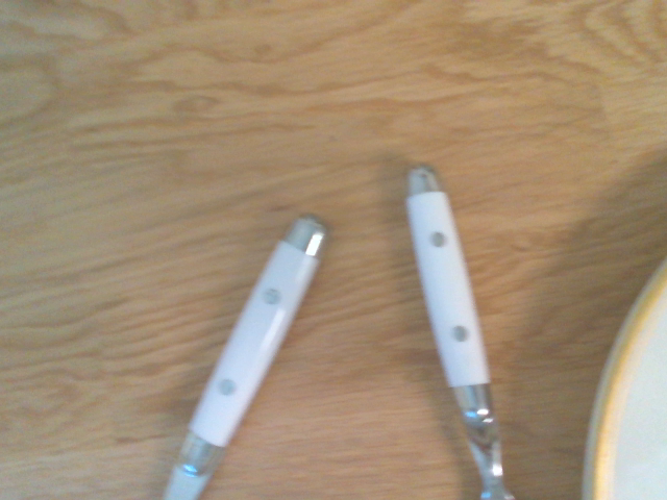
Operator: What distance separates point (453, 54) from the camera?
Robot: The camera is 23.3 cm from point (453, 54).
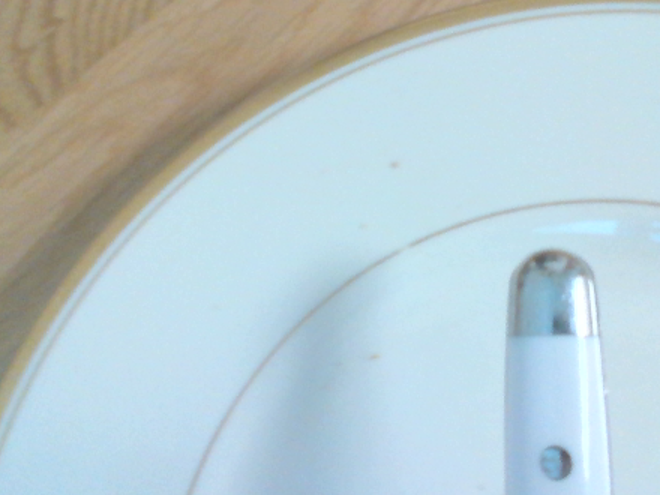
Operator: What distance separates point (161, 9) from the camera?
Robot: The camera is 23.2 cm from point (161, 9).
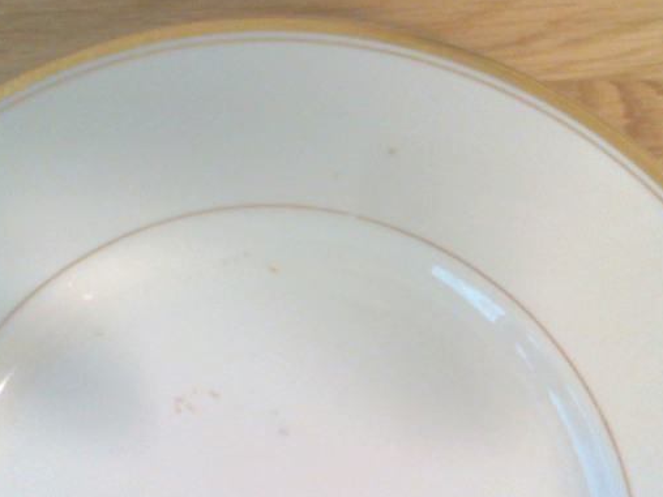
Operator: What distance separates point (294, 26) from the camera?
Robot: The camera is 19.5 cm from point (294, 26).
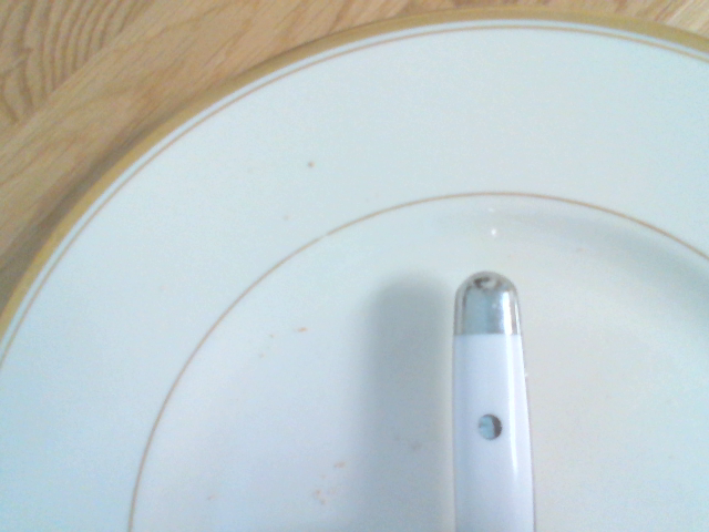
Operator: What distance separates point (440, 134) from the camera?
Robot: The camera is 17.0 cm from point (440, 134).
